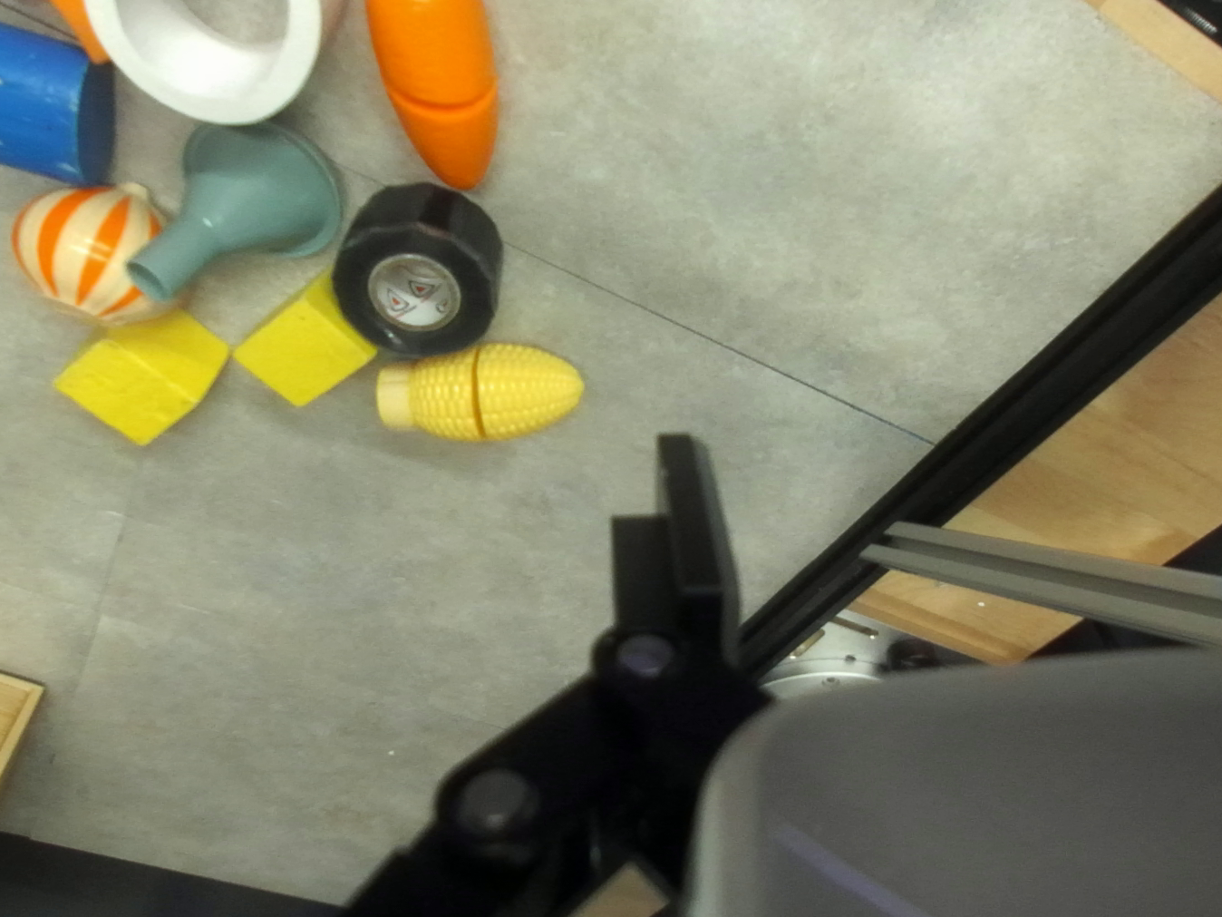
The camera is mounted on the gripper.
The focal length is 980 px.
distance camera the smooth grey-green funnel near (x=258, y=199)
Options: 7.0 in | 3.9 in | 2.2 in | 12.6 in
12.6 in
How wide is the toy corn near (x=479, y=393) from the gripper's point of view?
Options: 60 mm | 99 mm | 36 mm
36 mm
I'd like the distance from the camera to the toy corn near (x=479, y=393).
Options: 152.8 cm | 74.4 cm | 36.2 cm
36.2 cm
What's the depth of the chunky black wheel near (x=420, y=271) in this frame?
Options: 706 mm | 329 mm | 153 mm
329 mm
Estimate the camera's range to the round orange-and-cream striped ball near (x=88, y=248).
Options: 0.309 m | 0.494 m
0.309 m
